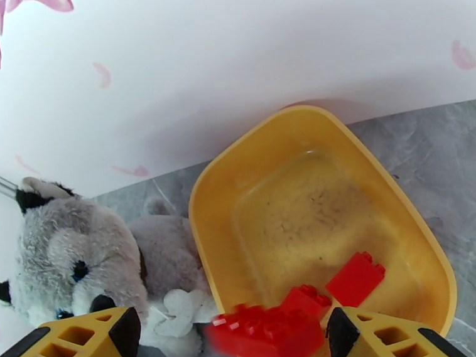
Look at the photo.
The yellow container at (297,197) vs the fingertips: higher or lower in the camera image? higher
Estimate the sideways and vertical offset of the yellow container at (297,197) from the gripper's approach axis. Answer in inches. right 2.6 inches / down 1.6 inches
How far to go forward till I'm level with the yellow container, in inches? 6.9 inches
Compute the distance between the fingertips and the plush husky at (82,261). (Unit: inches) 3.9 inches
